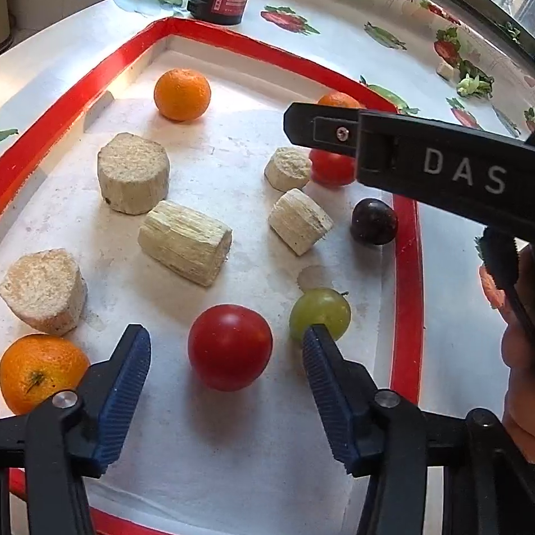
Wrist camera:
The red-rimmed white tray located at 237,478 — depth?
~11.4cm
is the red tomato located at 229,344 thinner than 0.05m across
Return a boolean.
true
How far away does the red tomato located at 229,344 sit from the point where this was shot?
~11.4cm
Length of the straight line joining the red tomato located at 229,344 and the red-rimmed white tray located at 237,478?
~5.9cm
